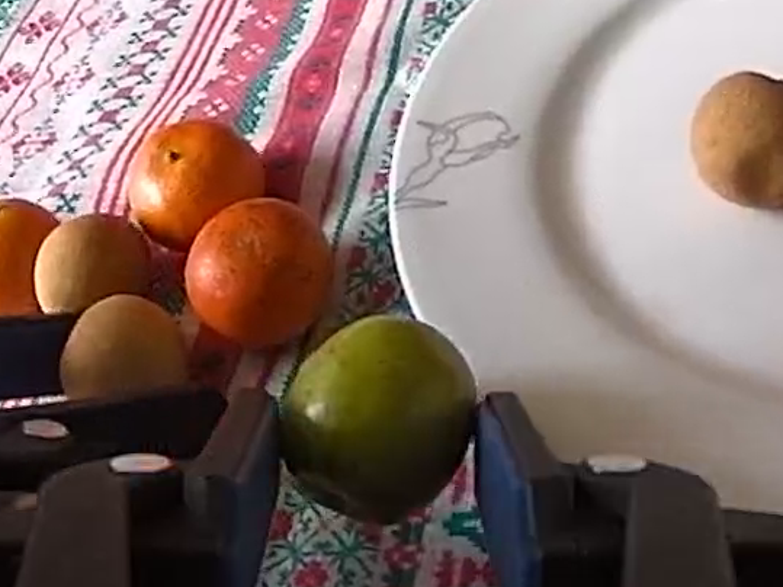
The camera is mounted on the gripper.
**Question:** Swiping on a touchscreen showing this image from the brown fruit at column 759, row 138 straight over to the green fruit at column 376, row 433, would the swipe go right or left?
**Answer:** Left.

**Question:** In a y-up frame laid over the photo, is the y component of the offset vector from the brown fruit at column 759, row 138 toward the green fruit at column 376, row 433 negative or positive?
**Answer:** Negative.

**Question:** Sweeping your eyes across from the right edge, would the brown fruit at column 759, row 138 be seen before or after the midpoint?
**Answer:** Before.

